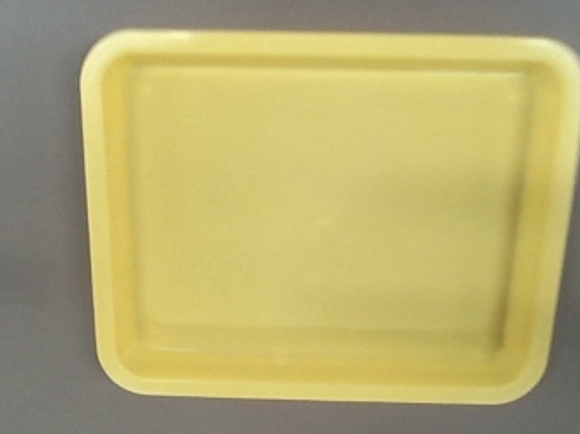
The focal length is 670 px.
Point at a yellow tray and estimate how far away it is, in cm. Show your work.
Position in the image: (329, 214)
Endpoints: (89, 212), (567, 221)
Apparent size = √((567 − 89)² + (221 − 212)²) = 478 px
Actual size ≈ 33.4 cm
Depth = focal length × actual size / apparent size = 670 × 33.4 / 478 = 46.8 cm
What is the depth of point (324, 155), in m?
0.47
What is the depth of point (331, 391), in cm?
50.3
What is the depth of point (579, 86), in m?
0.43
